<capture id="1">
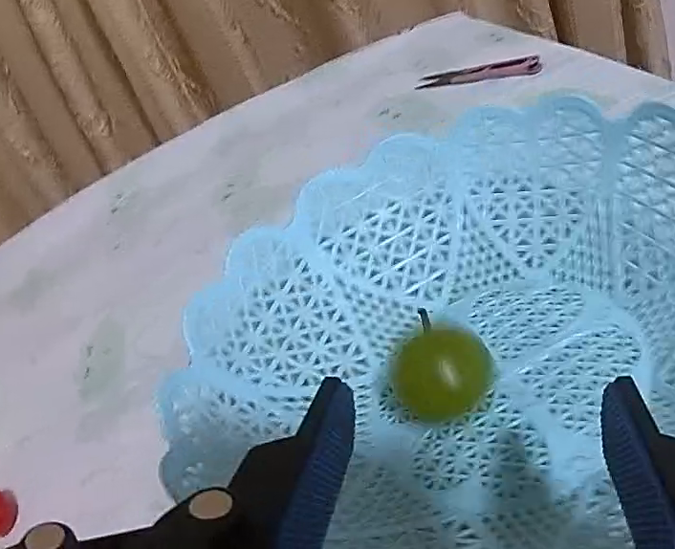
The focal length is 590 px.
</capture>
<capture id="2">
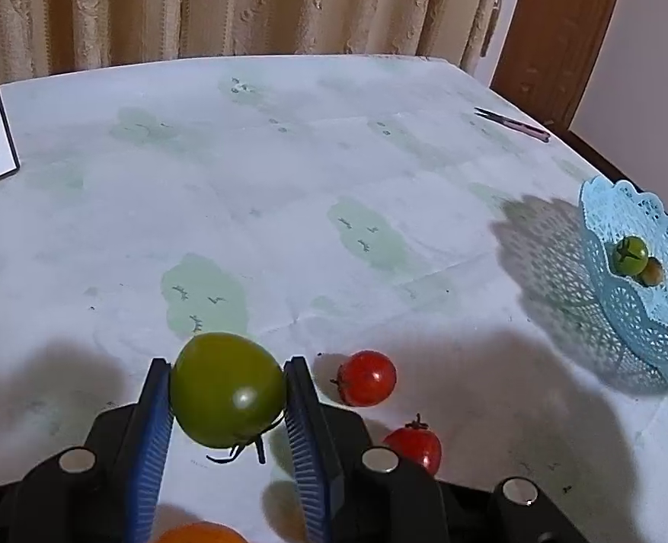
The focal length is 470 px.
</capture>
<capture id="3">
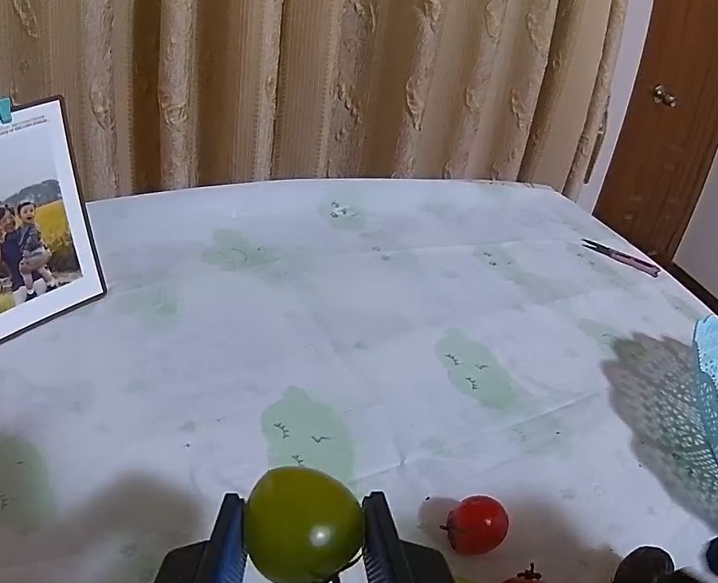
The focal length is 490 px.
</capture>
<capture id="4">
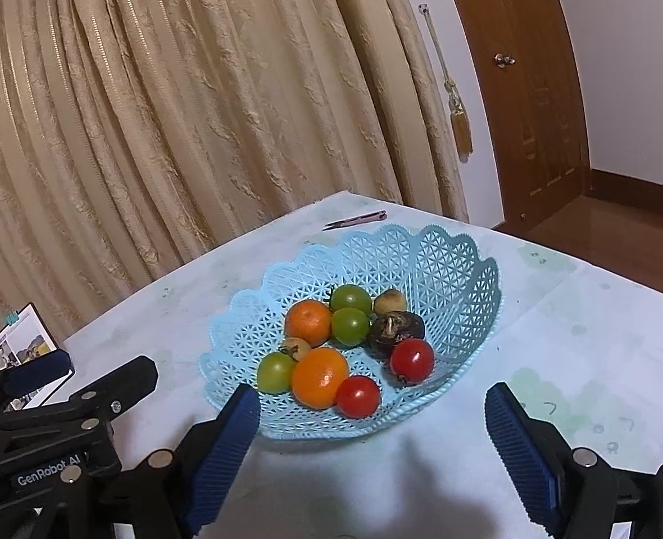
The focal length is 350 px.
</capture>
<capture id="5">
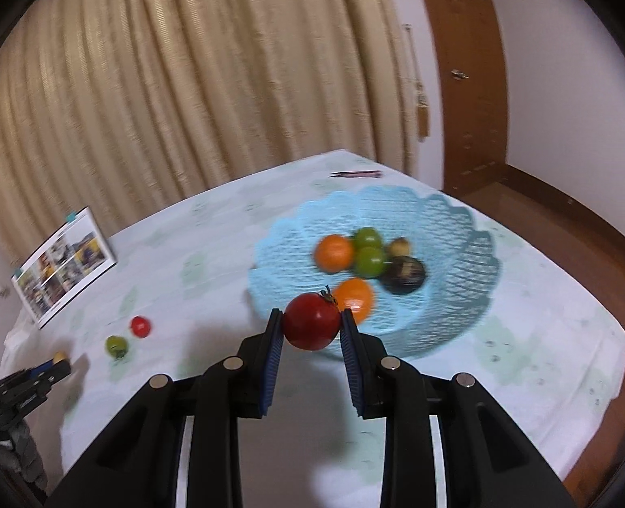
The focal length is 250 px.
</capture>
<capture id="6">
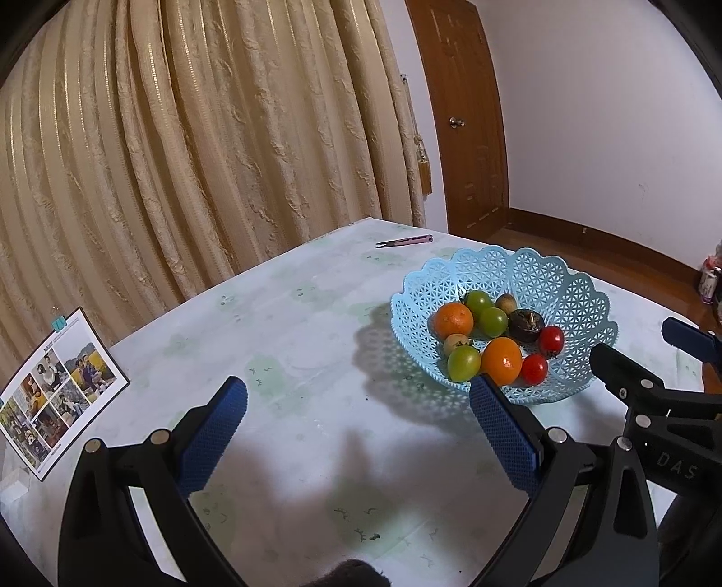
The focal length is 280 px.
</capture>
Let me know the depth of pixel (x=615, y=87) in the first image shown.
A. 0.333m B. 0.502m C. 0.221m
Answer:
A
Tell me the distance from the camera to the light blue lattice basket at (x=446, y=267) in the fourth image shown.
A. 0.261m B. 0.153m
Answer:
A
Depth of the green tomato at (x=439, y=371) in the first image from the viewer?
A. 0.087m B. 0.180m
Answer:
B
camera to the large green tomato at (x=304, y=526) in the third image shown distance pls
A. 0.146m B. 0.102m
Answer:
B
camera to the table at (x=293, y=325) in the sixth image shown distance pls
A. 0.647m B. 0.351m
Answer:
B
